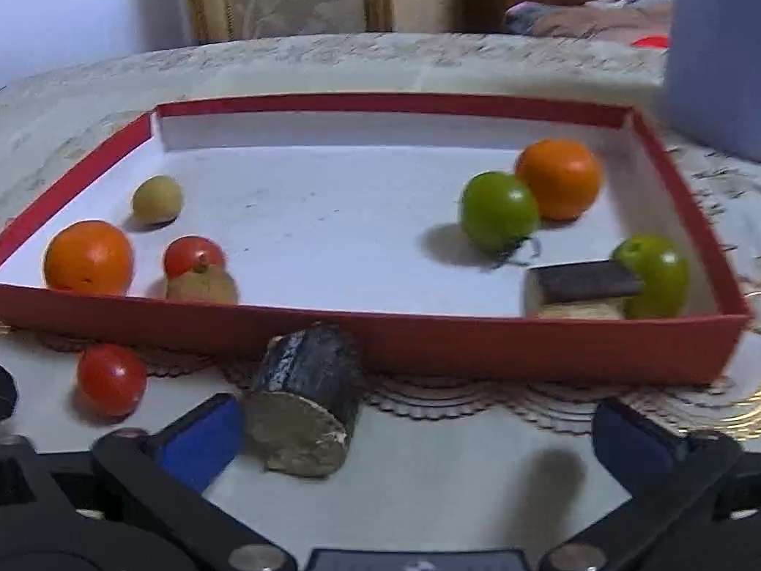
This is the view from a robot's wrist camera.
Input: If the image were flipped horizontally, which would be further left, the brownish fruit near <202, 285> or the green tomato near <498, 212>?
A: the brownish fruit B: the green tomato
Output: B
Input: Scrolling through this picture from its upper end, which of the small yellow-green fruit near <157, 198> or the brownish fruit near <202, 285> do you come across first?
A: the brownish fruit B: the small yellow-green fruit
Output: B
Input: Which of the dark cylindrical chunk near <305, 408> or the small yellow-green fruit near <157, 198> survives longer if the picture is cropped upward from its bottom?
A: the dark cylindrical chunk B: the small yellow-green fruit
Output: B
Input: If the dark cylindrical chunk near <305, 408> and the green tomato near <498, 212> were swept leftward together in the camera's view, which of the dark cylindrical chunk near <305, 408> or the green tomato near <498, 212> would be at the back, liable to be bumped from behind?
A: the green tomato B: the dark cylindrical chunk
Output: A
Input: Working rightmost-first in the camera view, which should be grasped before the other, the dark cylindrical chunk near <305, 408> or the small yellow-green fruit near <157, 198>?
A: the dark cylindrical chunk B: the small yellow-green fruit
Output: A
